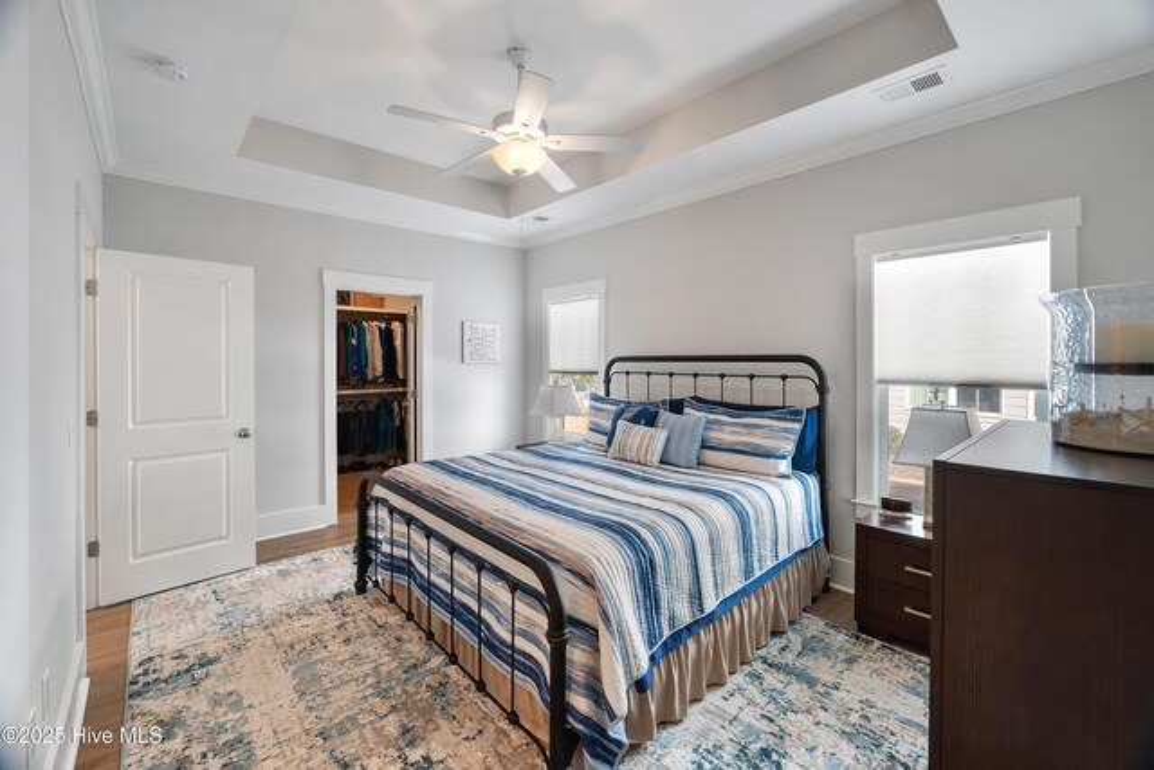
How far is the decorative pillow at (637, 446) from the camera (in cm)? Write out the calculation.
Opposite edges: (612, 438), (664, 448)
Actual size ≈ 33.6 cm
Size in pixels = sqrt((664 - 612)^2 + (448 - 438)^2) = 53 px
Focal length ≈ 530 px
Depth = focal length * actual size / size in pixels = 530 * 33.6 / 53 = 336.0 cm
